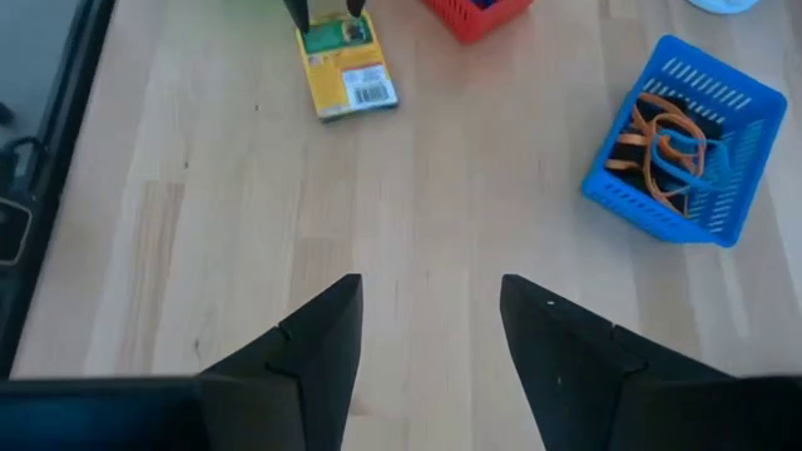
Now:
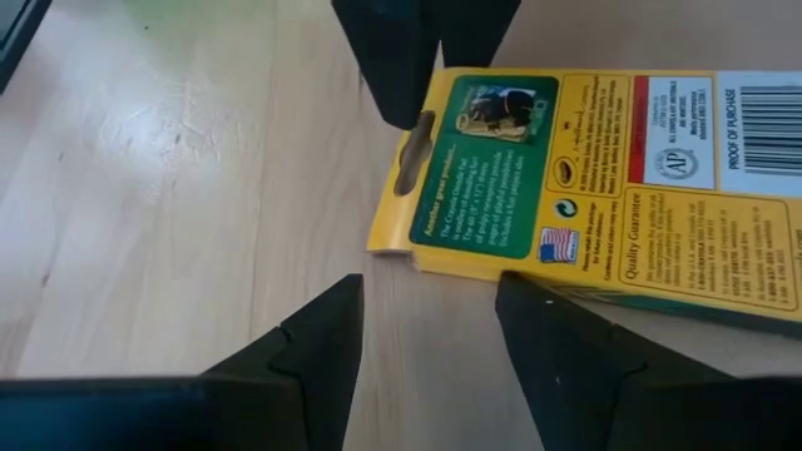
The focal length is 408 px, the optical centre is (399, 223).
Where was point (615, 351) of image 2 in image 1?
on the gripper
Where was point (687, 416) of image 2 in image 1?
on the gripper
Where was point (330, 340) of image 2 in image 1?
on the gripper
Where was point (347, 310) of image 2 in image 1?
on the gripper
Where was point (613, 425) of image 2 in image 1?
on the gripper
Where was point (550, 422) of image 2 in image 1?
on the gripper
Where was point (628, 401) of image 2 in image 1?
on the gripper
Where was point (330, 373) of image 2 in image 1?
on the gripper
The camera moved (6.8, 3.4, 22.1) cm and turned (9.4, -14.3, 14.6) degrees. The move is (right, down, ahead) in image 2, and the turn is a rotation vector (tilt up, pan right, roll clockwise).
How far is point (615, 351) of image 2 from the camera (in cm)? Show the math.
Match in image 1: it moves with the camera, so can't triangulate
Depth by eye: about 6.6 cm
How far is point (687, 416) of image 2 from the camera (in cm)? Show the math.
Match in image 1: it moves with the camera, so can't triangulate
Depth by eye: about 4.8 cm
